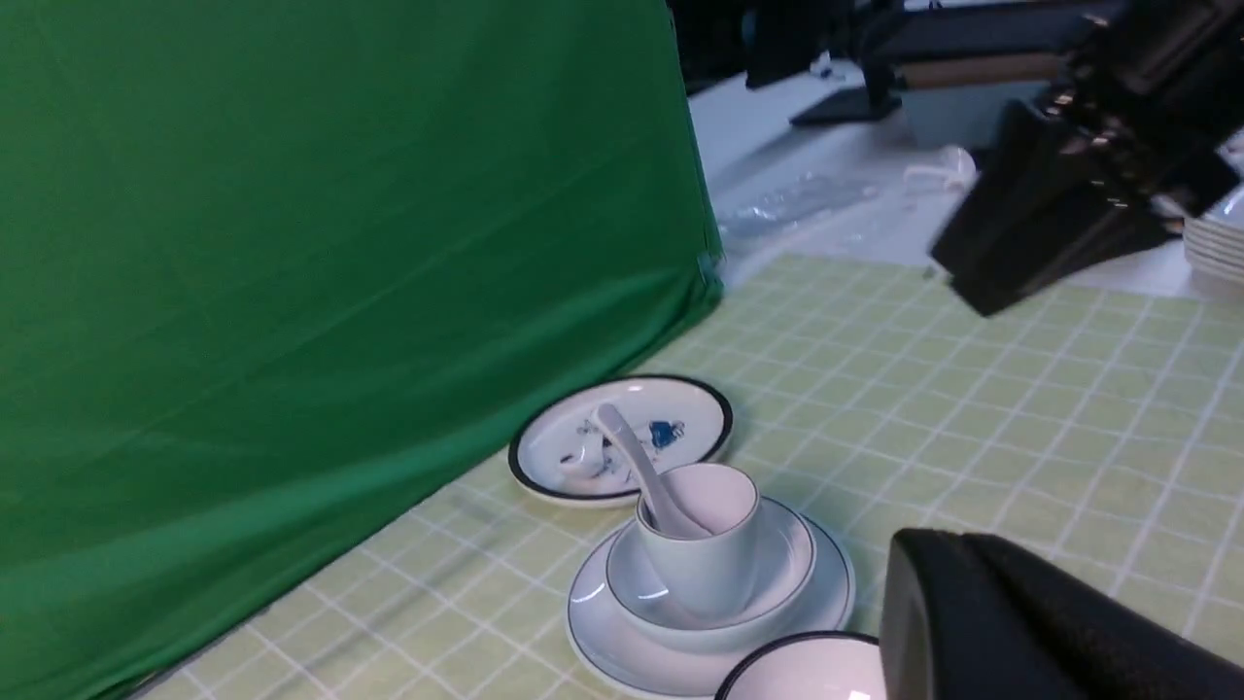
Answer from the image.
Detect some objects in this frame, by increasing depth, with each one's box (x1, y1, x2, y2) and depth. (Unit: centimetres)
white cup: [637, 463, 762, 620]; 49.9 cm
white plate with black rim: [566, 517, 856, 700]; 51.9 cm
white bowl: [605, 498, 817, 653]; 54.1 cm
white spoon: [559, 434, 605, 479]; 71.4 cm
white plate with black rim: [508, 374, 734, 508]; 75.7 cm
clear plastic bag: [717, 173, 879, 259]; 121.0 cm

